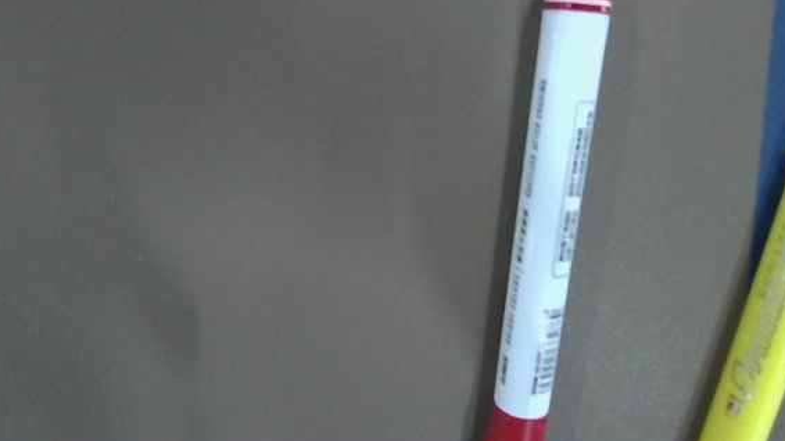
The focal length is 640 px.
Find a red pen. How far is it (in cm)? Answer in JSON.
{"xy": [551, 241], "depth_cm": 16.4}
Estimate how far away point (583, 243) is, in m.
0.177
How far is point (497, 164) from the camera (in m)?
0.172
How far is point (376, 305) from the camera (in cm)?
18.2
